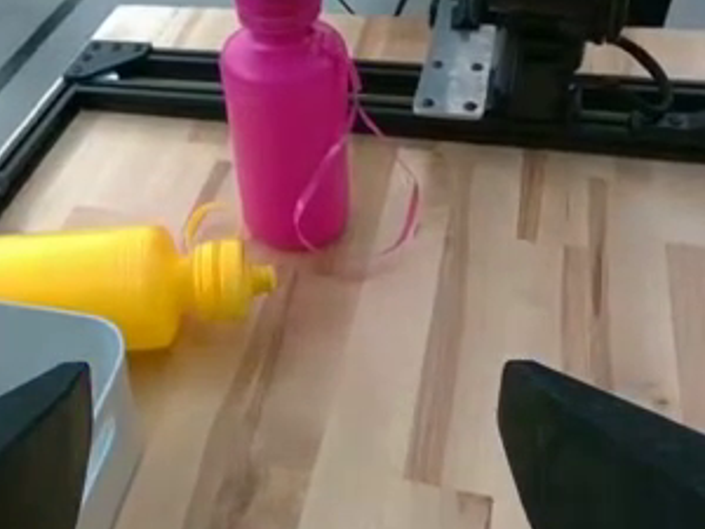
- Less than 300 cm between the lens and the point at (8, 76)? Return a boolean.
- true
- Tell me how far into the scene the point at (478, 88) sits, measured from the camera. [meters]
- From the lens, the point at (478, 88) is about 0.584 m away.
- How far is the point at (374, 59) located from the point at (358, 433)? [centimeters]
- From the point at (374, 59) to the point at (358, 433) it is 36.3 cm.
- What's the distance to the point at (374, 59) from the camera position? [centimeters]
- The point at (374, 59) sits 65.5 cm from the camera.
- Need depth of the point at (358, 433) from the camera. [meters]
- From where the picture was taken, the point at (358, 433) is about 0.405 m away.
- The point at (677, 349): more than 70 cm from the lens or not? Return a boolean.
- false
